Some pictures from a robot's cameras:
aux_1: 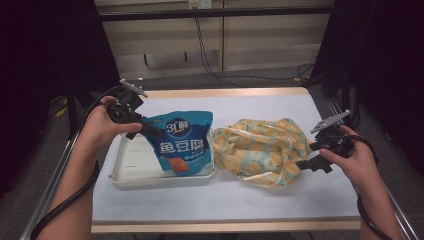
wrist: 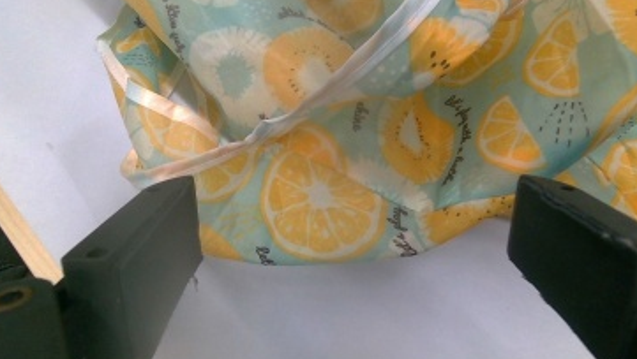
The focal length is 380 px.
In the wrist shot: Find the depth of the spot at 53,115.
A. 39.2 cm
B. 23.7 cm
B
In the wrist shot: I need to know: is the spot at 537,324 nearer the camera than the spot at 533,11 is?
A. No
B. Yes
A
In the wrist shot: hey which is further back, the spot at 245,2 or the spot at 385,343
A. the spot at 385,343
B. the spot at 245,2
A
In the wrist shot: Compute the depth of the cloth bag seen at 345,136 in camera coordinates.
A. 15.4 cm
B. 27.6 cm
A
